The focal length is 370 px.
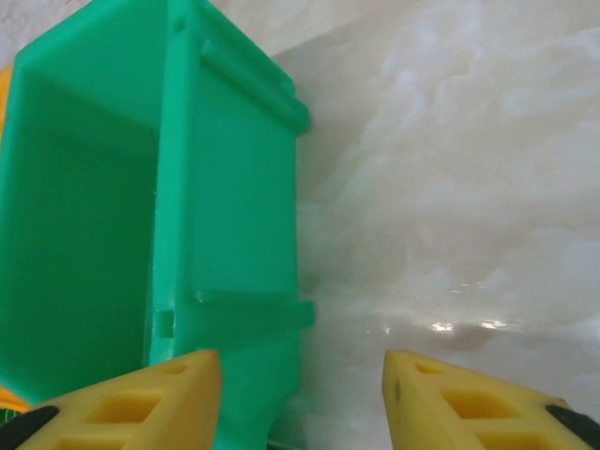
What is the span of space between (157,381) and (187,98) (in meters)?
0.080

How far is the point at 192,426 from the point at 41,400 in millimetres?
130

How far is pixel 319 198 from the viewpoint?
16.8 centimetres

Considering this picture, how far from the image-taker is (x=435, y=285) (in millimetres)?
136

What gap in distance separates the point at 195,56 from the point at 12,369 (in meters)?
0.145

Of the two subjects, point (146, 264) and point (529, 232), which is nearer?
point (529, 232)

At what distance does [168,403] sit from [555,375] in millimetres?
114

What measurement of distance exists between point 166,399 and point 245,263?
67 mm

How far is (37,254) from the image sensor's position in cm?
16.4

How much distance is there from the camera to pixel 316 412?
15.2cm

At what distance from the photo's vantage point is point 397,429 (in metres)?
0.081

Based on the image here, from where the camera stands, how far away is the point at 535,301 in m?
0.119

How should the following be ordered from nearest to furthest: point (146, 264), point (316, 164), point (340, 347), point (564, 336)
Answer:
point (564, 336) < point (340, 347) < point (316, 164) < point (146, 264)

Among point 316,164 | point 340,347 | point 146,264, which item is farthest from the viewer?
point 146,264

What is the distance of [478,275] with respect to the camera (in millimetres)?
129

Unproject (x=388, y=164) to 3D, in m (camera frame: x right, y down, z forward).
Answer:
(0.037, -0.027, 0.153)

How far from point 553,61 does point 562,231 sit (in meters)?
0.060

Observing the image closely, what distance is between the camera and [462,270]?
132mm

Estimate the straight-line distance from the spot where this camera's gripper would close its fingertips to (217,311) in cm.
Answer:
3.2

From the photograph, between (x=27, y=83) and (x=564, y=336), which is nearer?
(x=564, y=336)

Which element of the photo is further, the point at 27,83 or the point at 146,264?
the point at 146,264

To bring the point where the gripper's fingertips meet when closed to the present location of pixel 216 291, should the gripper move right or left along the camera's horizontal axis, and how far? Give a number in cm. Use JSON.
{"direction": "left", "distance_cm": 2.6}

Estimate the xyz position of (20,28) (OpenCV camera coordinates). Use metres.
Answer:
(-0.304, -0.218, 0.397)

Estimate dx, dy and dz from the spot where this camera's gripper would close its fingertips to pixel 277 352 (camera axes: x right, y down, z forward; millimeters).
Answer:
(-10, 12, 48)

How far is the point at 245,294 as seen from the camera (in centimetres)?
12.2

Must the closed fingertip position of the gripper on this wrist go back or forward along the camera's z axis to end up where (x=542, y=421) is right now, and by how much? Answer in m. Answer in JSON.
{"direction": "back", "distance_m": 0.035}

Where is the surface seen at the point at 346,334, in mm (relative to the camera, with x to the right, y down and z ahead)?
(19, 43, 151)
